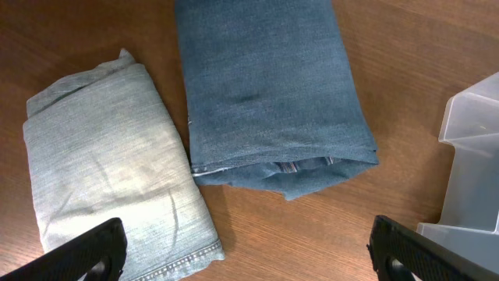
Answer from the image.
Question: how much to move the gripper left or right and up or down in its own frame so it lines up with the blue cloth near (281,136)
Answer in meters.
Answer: 0.032 meters to the right, 0.034 meters down

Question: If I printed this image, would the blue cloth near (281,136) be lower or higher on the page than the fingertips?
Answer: higher

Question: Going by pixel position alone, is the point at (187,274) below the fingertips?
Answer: yes

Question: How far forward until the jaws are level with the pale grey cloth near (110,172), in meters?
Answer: 0.153 meters

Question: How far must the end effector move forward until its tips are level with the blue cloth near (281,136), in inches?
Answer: 6.2 inches

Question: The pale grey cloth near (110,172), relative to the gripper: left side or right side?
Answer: left

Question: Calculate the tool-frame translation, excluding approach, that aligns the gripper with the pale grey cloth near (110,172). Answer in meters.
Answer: 0.147 meters to the left, 0.073 meters down

